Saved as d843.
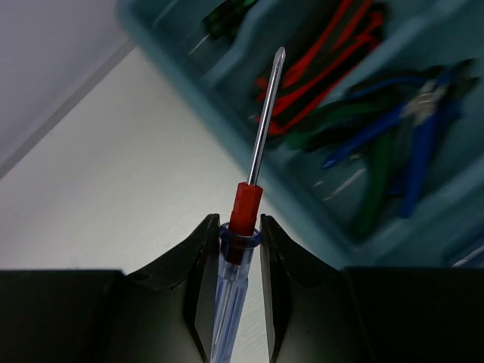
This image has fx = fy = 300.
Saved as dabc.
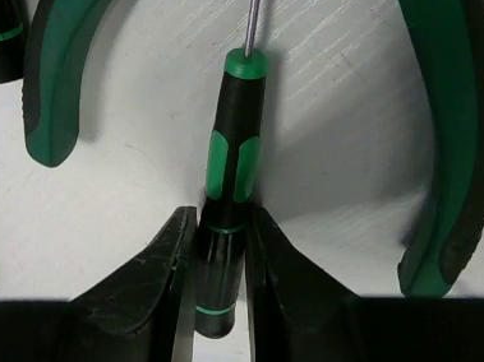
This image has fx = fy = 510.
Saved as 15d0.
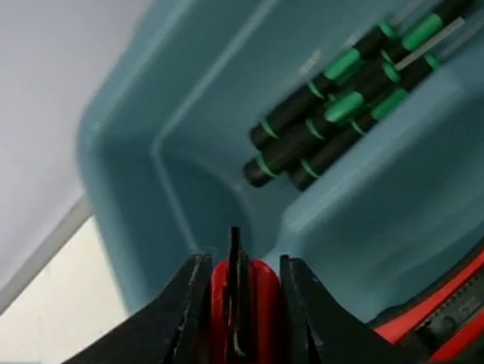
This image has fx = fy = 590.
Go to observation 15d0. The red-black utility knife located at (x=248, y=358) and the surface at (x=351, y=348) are 2.6 cm apart.
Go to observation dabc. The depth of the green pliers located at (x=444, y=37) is 9.1 cm.
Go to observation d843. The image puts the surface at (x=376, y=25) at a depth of 28.3 cm.
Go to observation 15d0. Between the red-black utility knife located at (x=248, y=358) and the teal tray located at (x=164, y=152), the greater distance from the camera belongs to the teal tray.
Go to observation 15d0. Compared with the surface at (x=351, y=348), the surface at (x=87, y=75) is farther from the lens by 31.6 cm.
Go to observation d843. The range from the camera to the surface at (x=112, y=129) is 42.7 cm.
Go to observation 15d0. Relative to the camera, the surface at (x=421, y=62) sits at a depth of 28.5 cm.
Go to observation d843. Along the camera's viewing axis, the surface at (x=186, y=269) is 7.9 cm out.
